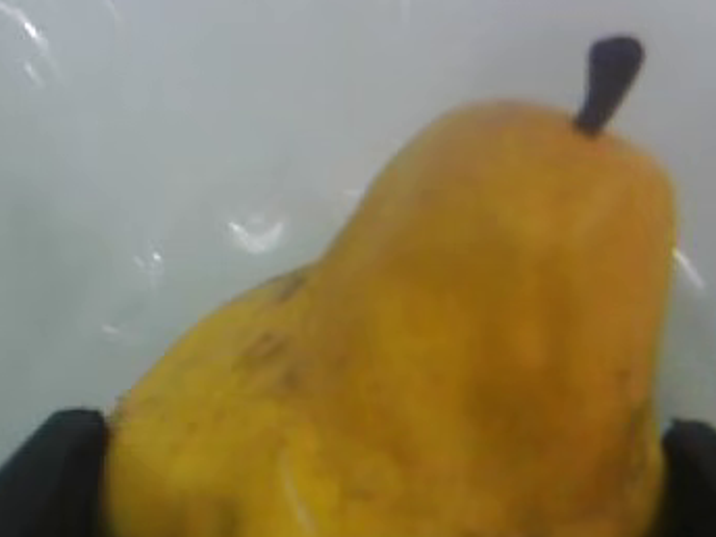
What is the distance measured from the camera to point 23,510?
3.77 inches

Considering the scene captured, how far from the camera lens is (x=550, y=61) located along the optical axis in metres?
0.173

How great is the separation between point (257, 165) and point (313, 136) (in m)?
0.011

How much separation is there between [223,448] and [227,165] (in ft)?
0.292

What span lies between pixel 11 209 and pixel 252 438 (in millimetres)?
85

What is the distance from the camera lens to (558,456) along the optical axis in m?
0.086

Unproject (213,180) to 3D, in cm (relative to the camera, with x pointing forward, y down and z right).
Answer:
(17.1, -1.5, -2.4)

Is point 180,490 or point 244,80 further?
point 244,80

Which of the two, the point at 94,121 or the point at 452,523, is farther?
the point at 94,121

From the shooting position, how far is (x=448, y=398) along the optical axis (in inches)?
3.30

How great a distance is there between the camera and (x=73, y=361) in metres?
0.164

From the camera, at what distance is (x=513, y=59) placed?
173mm

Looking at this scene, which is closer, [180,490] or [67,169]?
[180,490]

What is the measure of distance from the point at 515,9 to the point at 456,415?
0.107m

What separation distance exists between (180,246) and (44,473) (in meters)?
0.072

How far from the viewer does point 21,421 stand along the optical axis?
0.521ft

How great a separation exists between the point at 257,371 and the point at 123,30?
0.088 metres

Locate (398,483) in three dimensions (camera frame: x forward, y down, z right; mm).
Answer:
(82, 17, 3)

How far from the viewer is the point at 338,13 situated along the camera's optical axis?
17.1 centimetres

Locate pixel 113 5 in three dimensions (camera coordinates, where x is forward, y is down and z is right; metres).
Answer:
(0.160, -0.042, -0.039)

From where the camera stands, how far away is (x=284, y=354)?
0.302 ft
